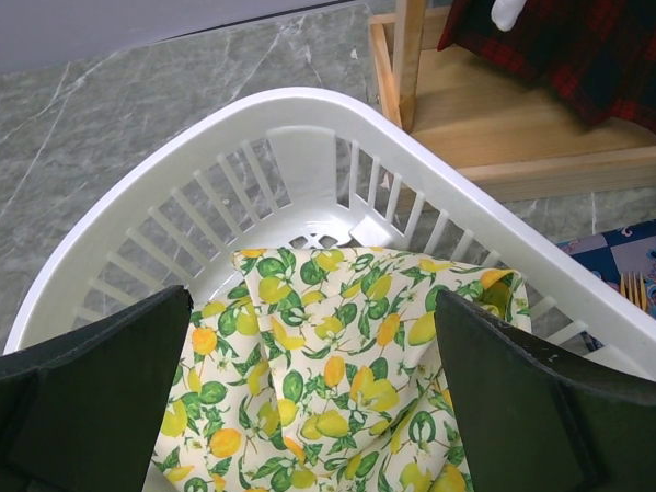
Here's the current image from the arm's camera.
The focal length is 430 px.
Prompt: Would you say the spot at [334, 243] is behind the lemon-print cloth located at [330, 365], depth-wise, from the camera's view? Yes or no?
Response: Yes

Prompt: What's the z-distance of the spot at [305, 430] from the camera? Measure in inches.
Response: Estimated at 11.3 in.

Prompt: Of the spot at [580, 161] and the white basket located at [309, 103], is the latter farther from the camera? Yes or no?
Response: No

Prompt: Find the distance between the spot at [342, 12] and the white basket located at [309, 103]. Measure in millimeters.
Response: Somewhere around 339 mm.

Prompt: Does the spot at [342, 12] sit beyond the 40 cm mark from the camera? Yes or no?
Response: Yes

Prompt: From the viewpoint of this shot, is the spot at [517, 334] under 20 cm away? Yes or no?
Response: Yes

